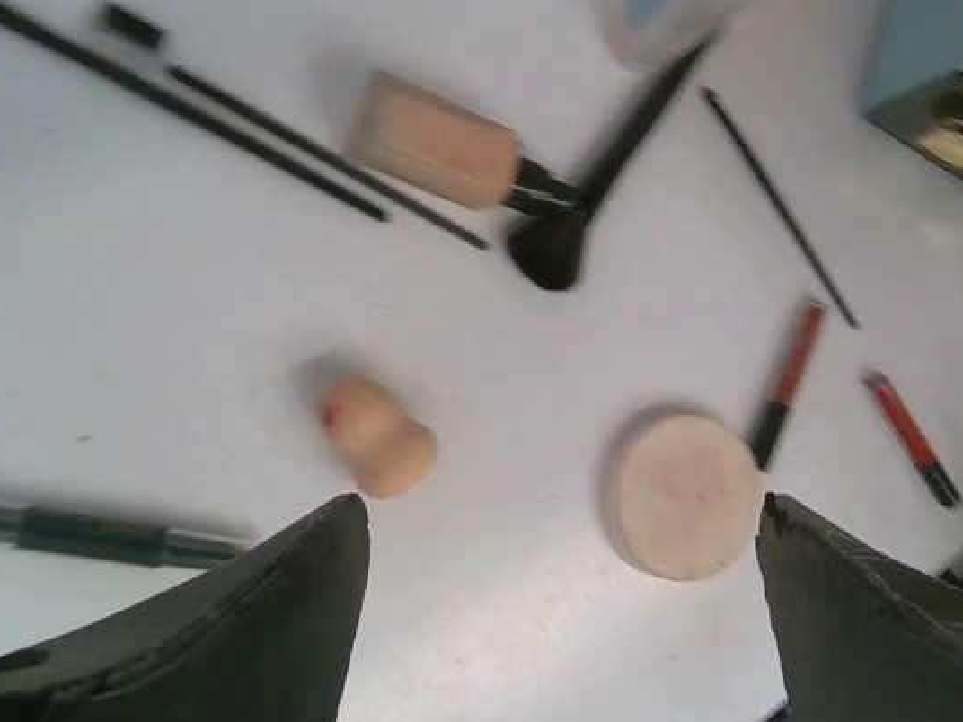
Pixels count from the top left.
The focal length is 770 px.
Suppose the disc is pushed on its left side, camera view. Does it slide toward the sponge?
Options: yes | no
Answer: no
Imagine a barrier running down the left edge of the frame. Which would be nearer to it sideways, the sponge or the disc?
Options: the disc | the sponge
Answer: the sponge
